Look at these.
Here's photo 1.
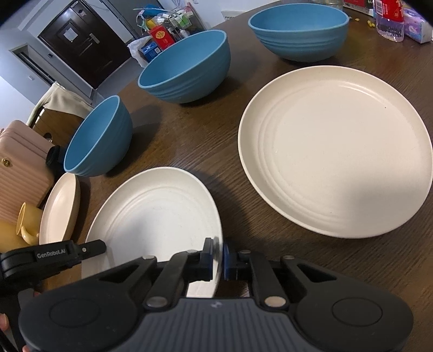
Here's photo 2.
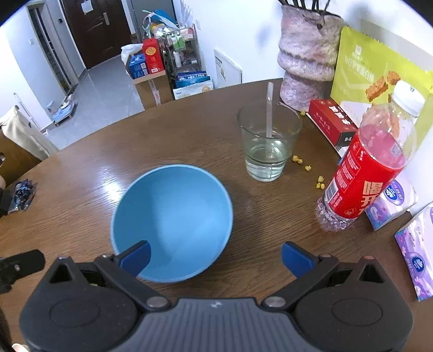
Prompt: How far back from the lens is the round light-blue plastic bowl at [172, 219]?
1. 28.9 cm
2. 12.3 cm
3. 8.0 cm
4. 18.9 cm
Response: 1.

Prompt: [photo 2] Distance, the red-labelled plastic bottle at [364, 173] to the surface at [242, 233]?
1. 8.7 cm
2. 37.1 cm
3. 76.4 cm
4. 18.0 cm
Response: 4.

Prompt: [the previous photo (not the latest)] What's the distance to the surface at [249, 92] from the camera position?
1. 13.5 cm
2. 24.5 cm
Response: 2.

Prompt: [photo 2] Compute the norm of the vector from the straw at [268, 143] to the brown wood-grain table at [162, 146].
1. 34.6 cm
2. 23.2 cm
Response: 2.

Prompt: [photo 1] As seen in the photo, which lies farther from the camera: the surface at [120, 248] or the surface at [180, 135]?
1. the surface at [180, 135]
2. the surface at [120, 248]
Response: 1.

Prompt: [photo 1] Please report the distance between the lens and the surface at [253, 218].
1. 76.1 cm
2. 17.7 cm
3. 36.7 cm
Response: 2.

